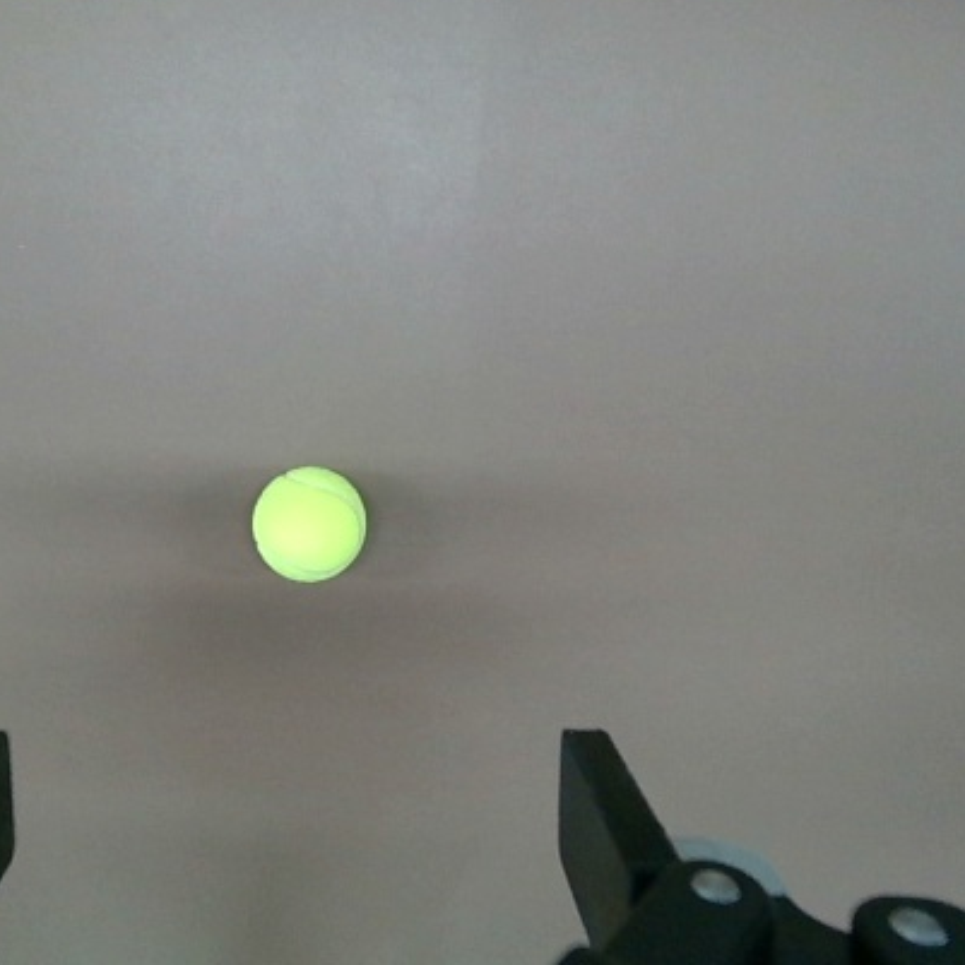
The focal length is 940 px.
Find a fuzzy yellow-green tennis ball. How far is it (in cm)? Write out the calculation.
Pixel: (309, 513)
Edges: (309, 468), (309, 581)
Size in pixels = 581 - 468 = 113 px
Actual size ≈ 6.2 cm
Depth = focal length · actual size / size in pixels = 940 · 6.2 / 113 = 51.6 cm
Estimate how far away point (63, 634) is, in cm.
58.0
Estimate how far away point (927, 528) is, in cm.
57.4
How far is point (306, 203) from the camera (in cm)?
54.2
